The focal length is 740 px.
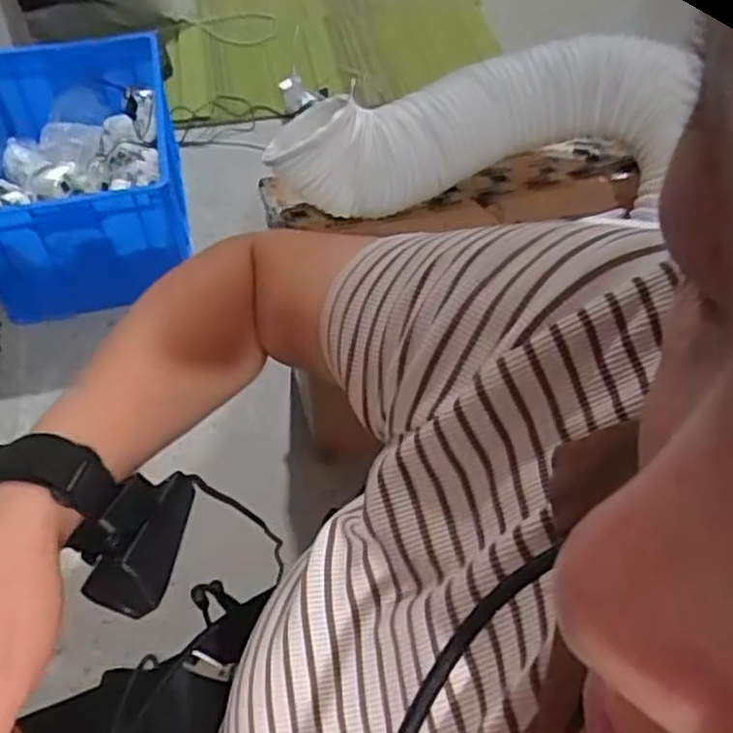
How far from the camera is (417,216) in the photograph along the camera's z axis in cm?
104.7

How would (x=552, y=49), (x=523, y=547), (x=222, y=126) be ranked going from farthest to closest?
1. (x=222, y=126)
2. (x=552, y=49)
3. (x=523, y=547)

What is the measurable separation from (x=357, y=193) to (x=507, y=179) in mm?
249

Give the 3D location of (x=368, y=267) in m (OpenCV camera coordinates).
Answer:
(0.001, -0.048, 0.354)

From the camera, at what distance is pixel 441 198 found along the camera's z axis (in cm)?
106.8

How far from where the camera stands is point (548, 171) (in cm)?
111.9

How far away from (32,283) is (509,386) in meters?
1.481

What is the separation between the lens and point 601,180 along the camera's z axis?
1089 mm

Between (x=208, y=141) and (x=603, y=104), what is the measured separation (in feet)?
3.973

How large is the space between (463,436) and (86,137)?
1.804 metres

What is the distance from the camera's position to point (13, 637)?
11.56 inches

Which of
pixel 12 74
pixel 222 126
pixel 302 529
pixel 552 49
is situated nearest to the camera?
pixel 552 49

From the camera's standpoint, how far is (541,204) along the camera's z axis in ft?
3.508

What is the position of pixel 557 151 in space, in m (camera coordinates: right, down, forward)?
(0.286, -0.323, 1.102)

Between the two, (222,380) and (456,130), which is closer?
(222,380)

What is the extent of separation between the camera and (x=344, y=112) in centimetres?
92.7

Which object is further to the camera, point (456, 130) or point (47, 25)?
point (47, 25)

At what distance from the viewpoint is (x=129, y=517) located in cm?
34.1

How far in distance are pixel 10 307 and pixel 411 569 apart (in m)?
1.510

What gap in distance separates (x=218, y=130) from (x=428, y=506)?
1865mm

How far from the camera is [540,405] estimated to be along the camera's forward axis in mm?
264

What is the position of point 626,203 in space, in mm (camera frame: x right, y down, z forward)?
(359, -225, 1015)

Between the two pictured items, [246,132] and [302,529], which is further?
[246,132]
